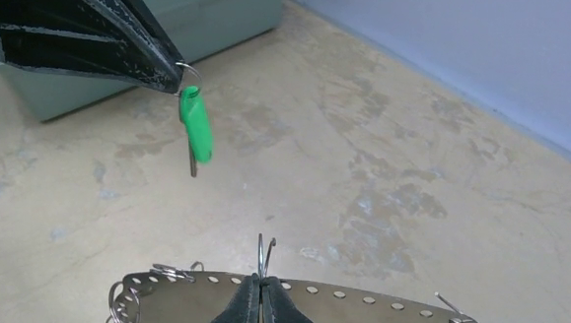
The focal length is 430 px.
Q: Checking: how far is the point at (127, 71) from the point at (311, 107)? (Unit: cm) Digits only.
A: 40.2
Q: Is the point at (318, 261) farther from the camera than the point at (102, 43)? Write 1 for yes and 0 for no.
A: 1
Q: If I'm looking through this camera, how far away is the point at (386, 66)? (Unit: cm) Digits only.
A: 66.2
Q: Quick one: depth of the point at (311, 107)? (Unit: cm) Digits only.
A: 59.3
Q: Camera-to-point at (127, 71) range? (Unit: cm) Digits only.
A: 20.7
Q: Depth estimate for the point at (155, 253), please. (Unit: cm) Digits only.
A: 43.8
